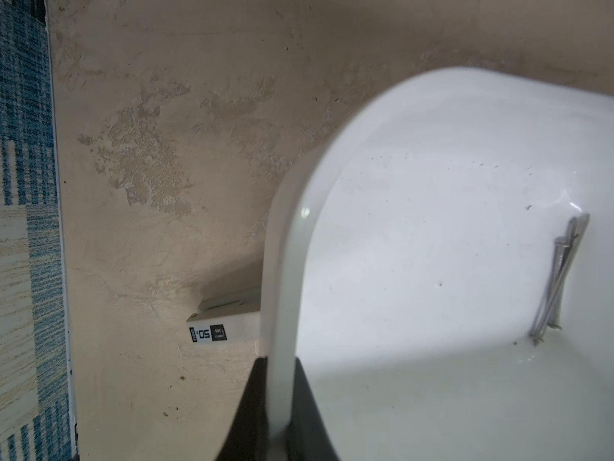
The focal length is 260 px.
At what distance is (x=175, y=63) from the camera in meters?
0.229

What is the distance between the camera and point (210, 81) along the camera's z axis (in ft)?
0.749

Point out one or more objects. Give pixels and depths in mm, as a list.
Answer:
- storage box (421, 260): 156 mm

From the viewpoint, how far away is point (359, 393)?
153 mm

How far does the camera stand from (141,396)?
0.914 ft

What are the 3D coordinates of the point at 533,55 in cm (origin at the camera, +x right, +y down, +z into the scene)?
(16.4, -12.0, 20.3)

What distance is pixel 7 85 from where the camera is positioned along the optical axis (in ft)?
0.837

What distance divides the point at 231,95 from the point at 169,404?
0.311 meters

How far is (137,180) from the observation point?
0.247 metres

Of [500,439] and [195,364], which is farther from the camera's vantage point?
[195,364]

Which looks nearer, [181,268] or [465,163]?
[465,163]

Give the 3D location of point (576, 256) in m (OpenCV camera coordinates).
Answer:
(0.181, 0.016, 0.194)

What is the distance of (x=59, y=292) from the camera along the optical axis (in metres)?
0.313

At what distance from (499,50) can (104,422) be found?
0.522 metres

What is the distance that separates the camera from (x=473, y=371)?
18.0 centimetres

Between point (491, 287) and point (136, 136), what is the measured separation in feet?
1.051

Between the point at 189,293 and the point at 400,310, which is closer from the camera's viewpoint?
the point at 400,310

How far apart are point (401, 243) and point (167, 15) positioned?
0.277m
